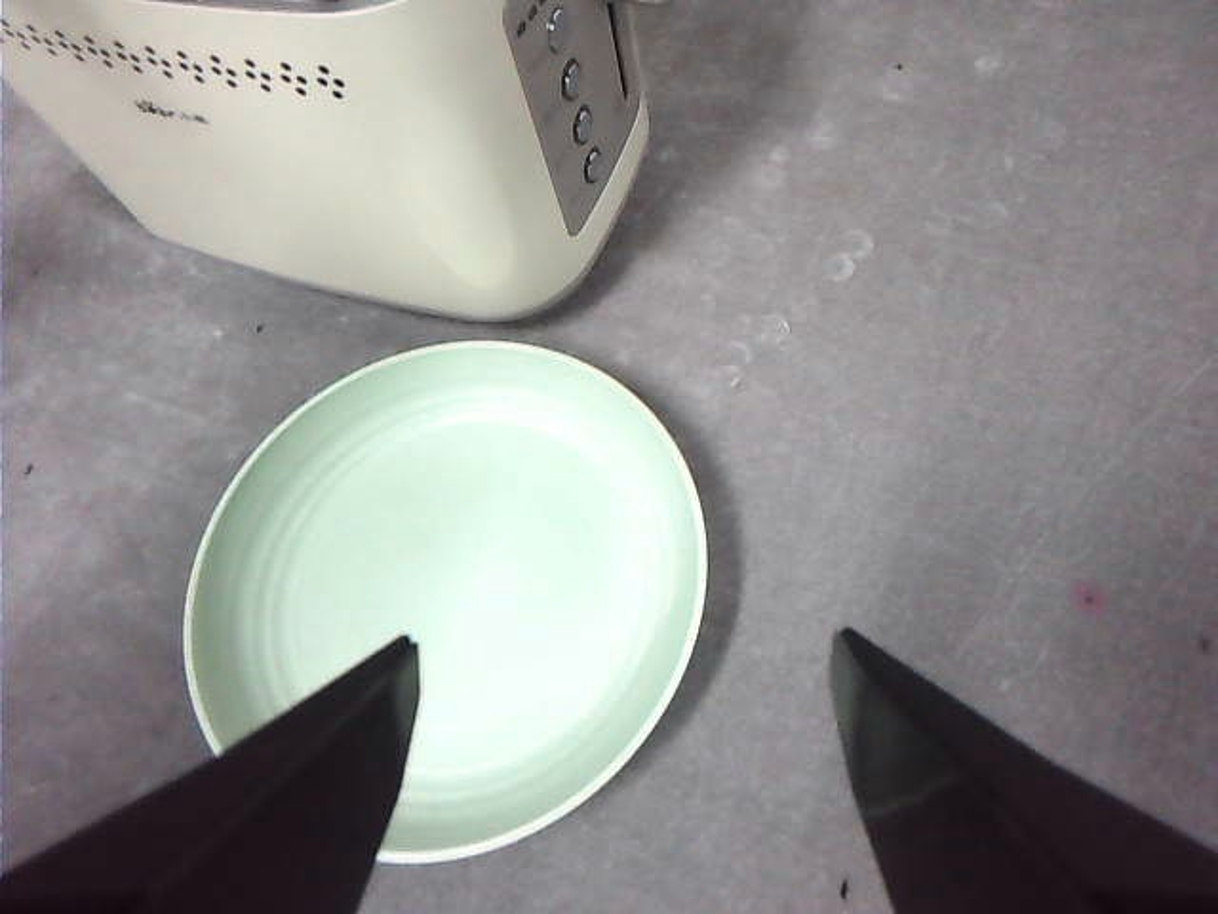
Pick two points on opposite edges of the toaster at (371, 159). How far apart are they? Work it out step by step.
Physical span ≈ 24.4 cm
Edges: (82, 159), (640, 159)
Apparent span = 640 - 82 = 558 px
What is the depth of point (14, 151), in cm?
50.5
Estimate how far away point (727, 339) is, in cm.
37.9
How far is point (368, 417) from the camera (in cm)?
36.8
